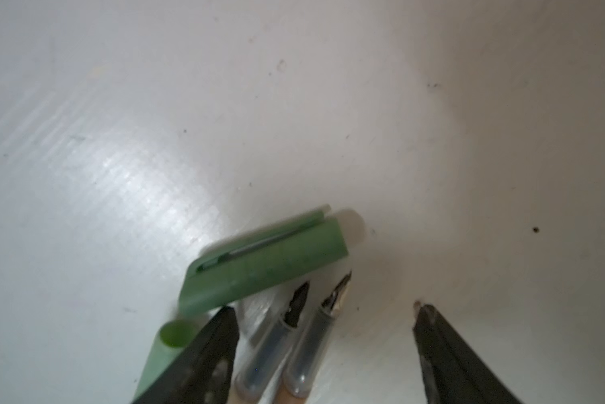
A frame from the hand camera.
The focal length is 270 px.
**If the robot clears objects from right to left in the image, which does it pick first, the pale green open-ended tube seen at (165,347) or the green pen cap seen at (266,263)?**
the green pen cap

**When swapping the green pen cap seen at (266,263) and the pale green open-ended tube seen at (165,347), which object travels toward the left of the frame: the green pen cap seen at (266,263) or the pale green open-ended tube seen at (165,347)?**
the green pen cap

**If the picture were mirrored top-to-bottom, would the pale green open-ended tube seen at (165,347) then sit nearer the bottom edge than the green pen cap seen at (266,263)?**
no

